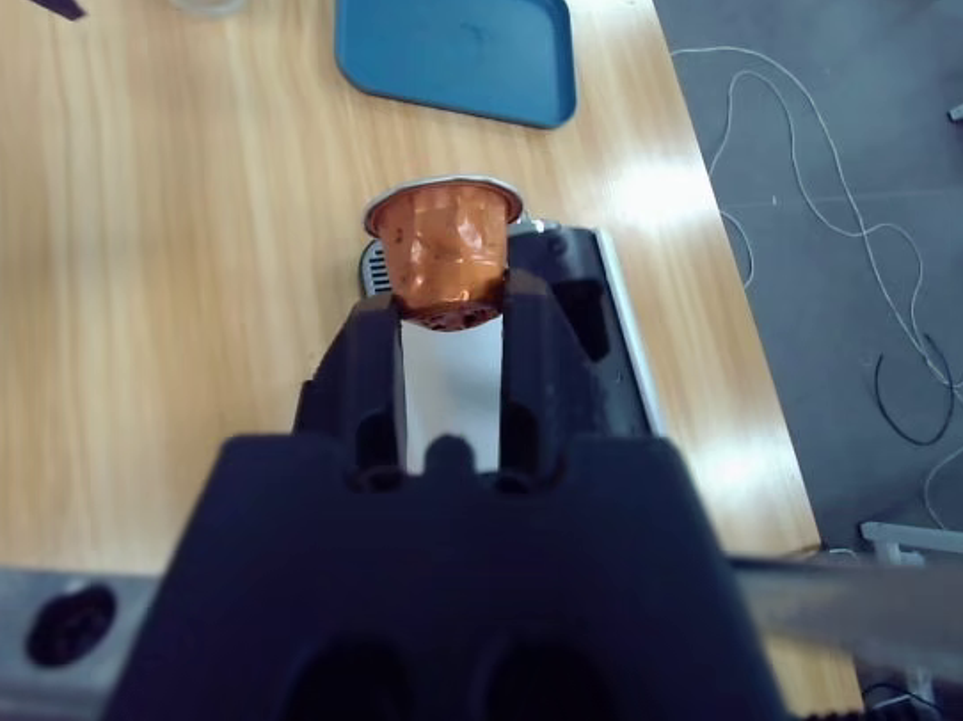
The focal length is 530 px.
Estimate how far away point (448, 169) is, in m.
0.471
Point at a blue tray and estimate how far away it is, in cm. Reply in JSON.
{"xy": [441, 29], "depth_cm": 50.2}
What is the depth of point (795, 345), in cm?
160.1
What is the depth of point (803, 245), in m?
1.713
